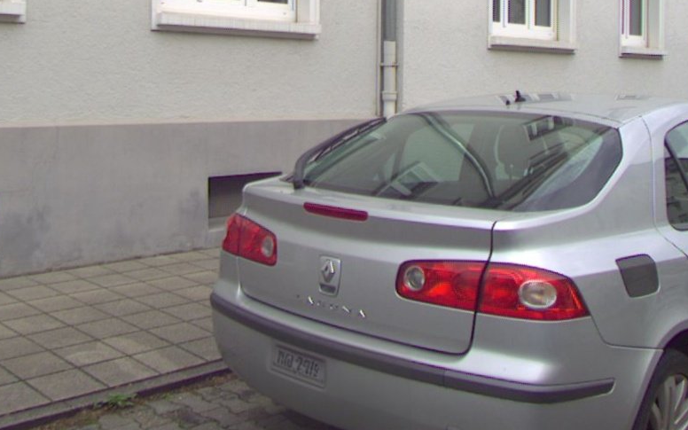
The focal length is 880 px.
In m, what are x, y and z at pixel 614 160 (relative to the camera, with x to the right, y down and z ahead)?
(0.90, -0.19, 3.08)

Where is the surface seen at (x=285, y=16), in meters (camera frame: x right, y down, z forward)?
(-0.53, -1.75, 7.94)

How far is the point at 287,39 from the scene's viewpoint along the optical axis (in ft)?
25.3

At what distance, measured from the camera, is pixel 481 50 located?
375 inches

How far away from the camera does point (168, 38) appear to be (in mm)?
6788

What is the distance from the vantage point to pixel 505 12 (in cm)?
1015

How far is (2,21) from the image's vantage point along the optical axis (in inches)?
226

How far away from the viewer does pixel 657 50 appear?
12368 millimetres

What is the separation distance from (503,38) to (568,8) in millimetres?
1669

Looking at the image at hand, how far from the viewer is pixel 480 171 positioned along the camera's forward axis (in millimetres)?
4970

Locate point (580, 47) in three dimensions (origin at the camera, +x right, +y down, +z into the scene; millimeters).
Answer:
(2867, -1982, 10986)

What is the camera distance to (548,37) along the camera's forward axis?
10.3 m

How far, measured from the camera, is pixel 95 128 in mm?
6294
